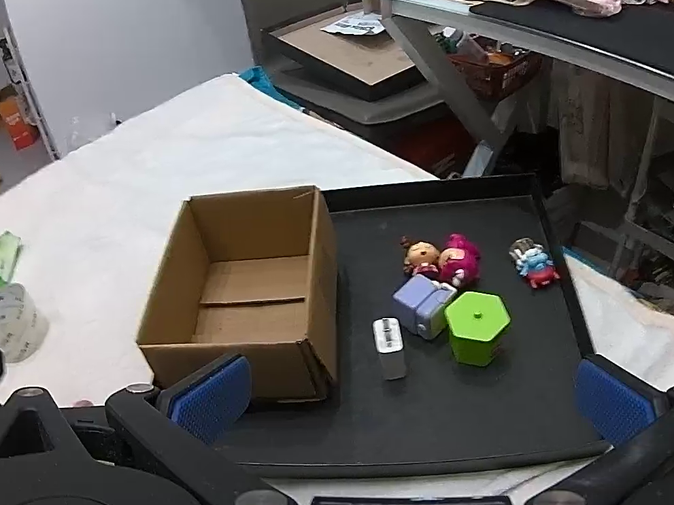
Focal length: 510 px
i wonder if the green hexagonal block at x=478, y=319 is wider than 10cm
no

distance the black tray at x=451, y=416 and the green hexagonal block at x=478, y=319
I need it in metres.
Around 0.089m.

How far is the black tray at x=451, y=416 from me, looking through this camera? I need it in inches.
It's about 16.4in away.

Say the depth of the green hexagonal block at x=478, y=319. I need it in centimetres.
The camera is 43.6cm from the green hexagonal block at x=478, y=319.

